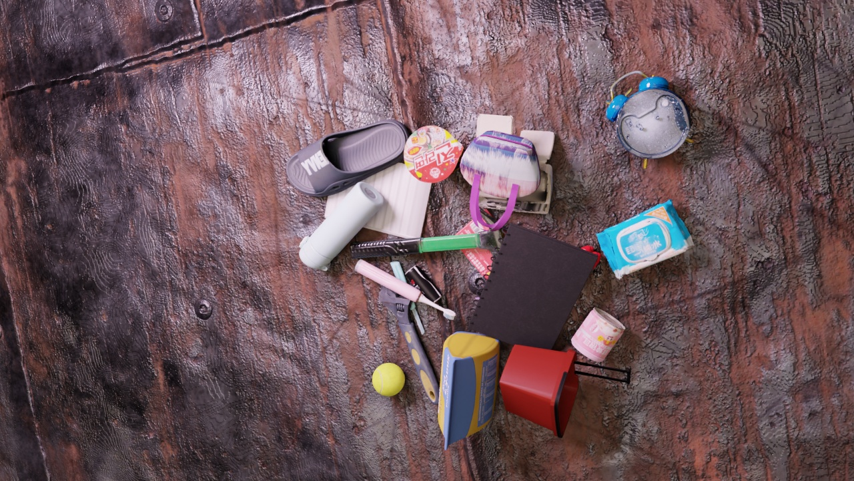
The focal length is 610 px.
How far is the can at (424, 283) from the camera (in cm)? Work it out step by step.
Edge pixels: (407, 271), (442, 303)
Real size across the line of sight ≈ 9.5 cm
Apparent size = √((442 − 407)² + (303 − 271)²) = 47 px
Depth = focal length × real size ÷ apparent size = 610 × 9.5 ÷ 47 = 123.3 cm
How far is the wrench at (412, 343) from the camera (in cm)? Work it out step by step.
Edge pixels: (381, 286), (437, 399)
Real size across the line of sight ≈ 25.2 cm
Apparent size = √((437 − 381)² + (399 − 286)²) = 126 px
Depth = focal length × real size ÷ apparent size = 610 × 25.2 ÷ 126 = 122.0 cm
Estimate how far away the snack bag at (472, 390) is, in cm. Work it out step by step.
Edge pixels: (456, 331), (446, 448)
Real size across the line of sight ≈ 21.2 cm
Apparent size = √((456 − 446)² + (448 − 331)²) = 117 px
Depth = focal length × real size ÷ apparent size = 610 × 21.2 ÷ 117 = 110.5 cm
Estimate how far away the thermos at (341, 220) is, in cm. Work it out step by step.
Edge pixels: (374, 187), (305, 265)
Real size across the line of sight ≈ 20.6 cm
Apparent size = √((374 − 305)² + (265 − 187)²) = 104 px
Depth = focal length × real size ÷ apparent size = 610 × 20.6 ÷ 104 = 120.8 cm
